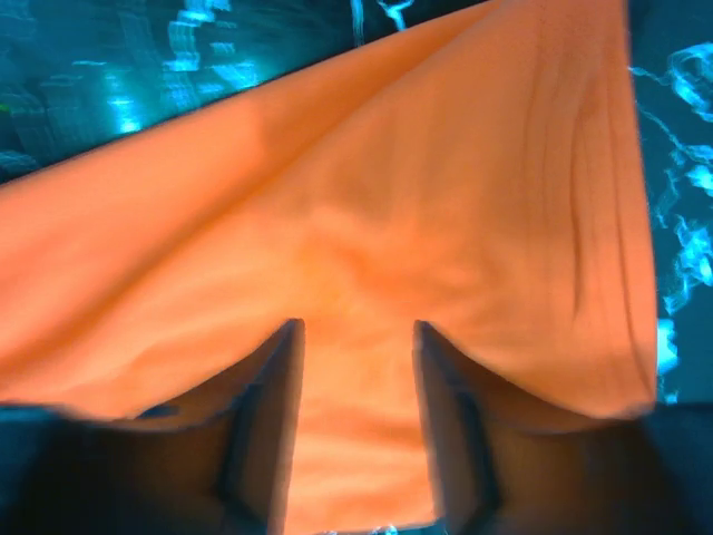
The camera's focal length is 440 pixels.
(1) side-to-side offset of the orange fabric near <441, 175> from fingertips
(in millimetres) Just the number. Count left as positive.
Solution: -34
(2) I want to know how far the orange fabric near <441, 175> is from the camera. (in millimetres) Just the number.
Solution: 171
